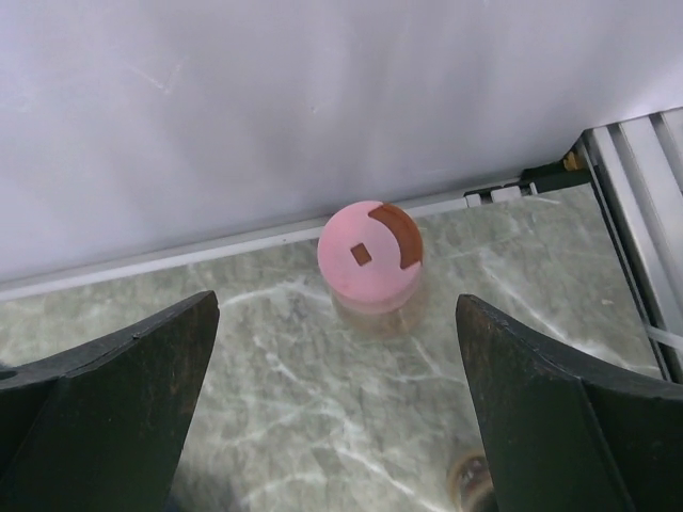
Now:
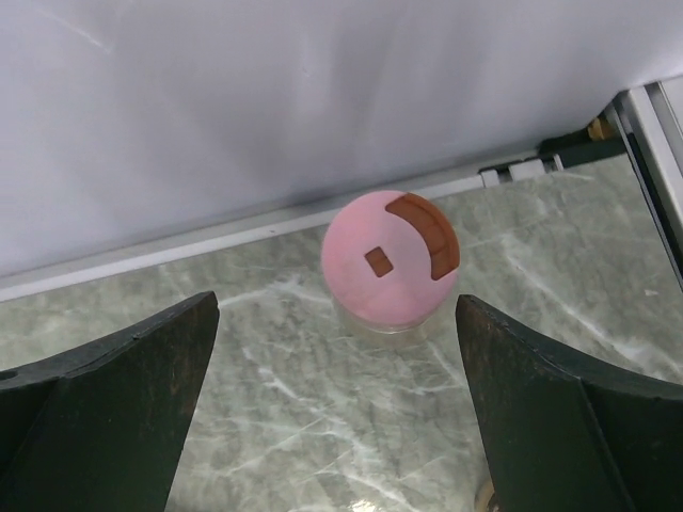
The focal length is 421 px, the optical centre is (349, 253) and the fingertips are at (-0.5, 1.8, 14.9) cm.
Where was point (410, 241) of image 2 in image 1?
[385, 239]
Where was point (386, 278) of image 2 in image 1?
[366, 267]
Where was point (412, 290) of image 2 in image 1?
[385, 277]
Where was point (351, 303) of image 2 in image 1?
[339, 286]
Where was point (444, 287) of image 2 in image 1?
[409, 275]
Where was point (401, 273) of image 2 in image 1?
[377, 263]
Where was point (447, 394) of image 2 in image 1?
[427, 382]
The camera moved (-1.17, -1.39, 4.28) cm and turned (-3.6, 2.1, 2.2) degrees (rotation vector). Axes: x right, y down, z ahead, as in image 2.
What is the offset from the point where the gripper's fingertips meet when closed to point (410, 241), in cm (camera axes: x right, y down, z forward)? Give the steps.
Same point in image 1: (385, 239)
Lens distortion: small
Corrected for the turn = (385, 239) rotated by (3.6, -2.1, -2.2) degrees = (369, 211)
Disparity in x = 369 − 410 = -41 px
Pixels from centre = 369 − 349 = 20 px
Depth = (focal length × move right − pixels from centre × move ahead) / disparity = (421 × (-1.17) − 20 × 4.28) / (-41) = (-492.57 − 85.6) / (-41) = -578.17 / (-41) = 14.1 cm
Right of the camera = (x − centre x) × depth / focal length = (410 − 349) × 14.1 / 421 = 2.0 cm
Down from the camera = (y − centre y) × depth / focal length = (241 − 253) × 14.1 / 421 = -0.4 cm
From the fingertips = (right, down, depth) − fingertips = (2.0, -0.4, 14.1) − (-0.5, 1.8, 14.9) = (2.5, -2.2, -0.8) cm
Would closing now pinch that exact spot? no
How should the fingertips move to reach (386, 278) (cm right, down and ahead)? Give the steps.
Same point in image 1: (366, 267)
Lens distortion: small
Corrected for the turn = (366, 267) rotated by (3.6, -2.1, -2.2) degrees = (351, 240)
Disparity in y = 240 − 278 = -38 px
Pixels from centre = 240 − 253 = -13 px
Depth = (focal length × move down − pixels from centre × move ahead) / disparity = (421 × (-1.39) − (-13) × 4.28) / (-38) = (-585.19 − (-55.64)) / (-38) = -529.55 / (-38) = 13.9 cm
Right of the camera = (x − centre x) × depth / focal length = (386 − 349) × 13.9 / 421 = 1.2 cm
Down from the camera = (y − centre y) × depth / focal length = (278 − 253) × 13.9 / 421 = 0.8 cm
From the fingertips = (right, down, depth) − fingertips = (1.2, 0.8, 13.9) − (-0.5, 1.8, 14.9) = (1.7, -1.0, -1.0) cm
Would closing now pinch that exact spot? maybe
